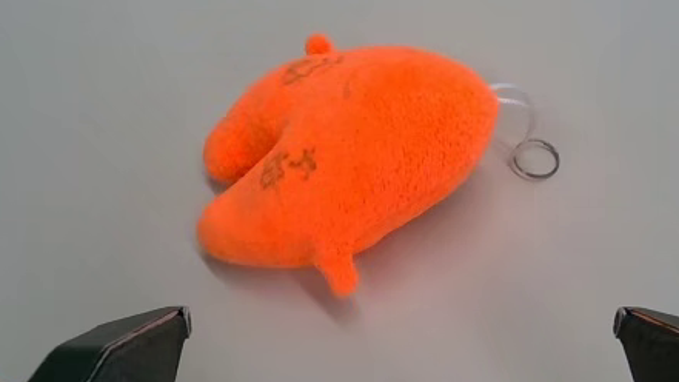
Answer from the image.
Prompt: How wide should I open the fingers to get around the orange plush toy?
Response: Approximately 10.3 cm

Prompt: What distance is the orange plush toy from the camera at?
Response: Approximately 19.9 cm

